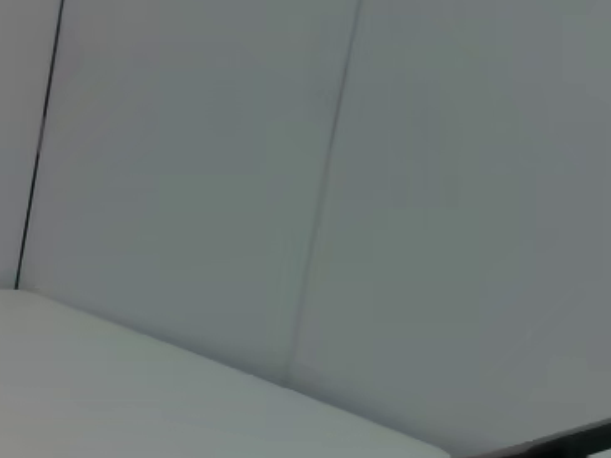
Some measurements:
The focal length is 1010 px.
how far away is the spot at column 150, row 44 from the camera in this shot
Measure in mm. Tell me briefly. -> 1114 mm from the camera.
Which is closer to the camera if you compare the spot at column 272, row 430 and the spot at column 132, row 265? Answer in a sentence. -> The spot at column 272, row 430 is closer to the camera.
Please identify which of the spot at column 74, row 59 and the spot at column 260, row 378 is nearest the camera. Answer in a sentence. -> Pretty sure it's the spot at column 260, row 378.
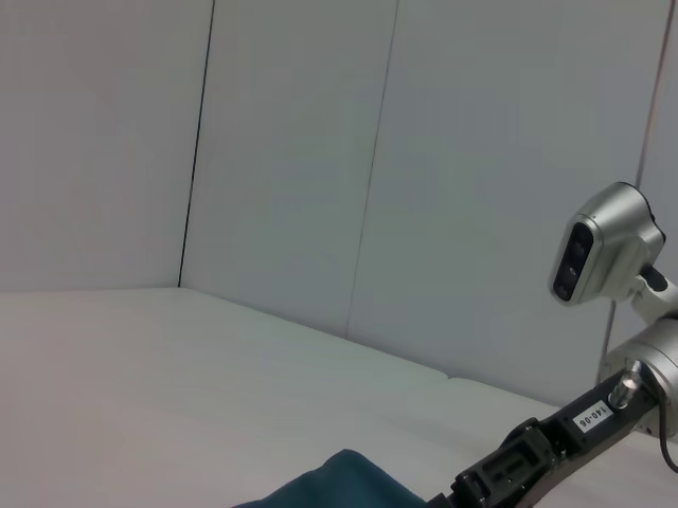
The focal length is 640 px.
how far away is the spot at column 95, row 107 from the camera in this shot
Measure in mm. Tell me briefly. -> 1051 mm from the camera.
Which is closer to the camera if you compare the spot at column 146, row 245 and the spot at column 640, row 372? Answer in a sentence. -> The spot at column 640, row 372 is closer to the camera.
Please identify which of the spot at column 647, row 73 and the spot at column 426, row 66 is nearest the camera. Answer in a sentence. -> Pretty sure it's the spot at column 647, row 73.
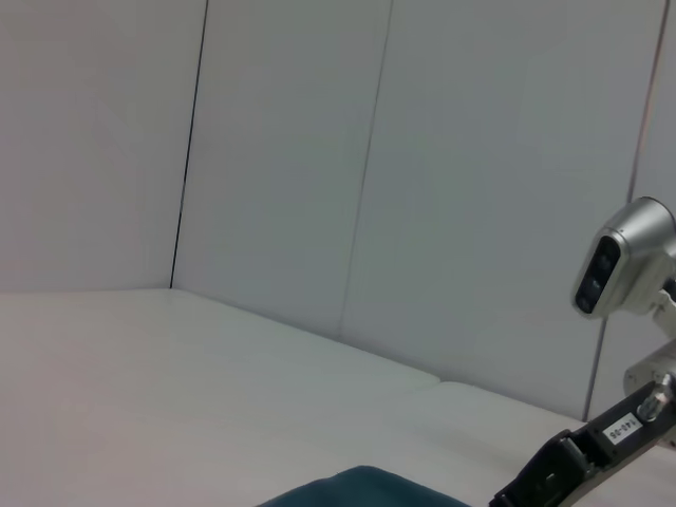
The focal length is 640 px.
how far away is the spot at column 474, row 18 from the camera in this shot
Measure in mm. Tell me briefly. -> 912 mm from the camera.
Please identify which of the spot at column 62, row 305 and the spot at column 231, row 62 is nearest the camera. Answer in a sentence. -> Pretty sure it's the spot at column 62, row 305.
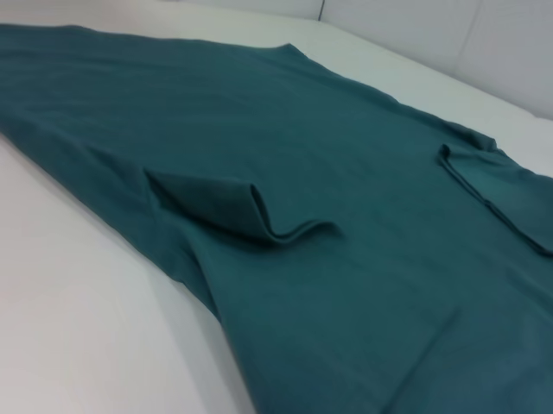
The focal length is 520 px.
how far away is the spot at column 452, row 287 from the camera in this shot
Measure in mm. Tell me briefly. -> 339 mm from the camera.
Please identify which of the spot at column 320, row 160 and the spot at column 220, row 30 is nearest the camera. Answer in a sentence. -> Pretty sure it's the spot at column 320, row 160.
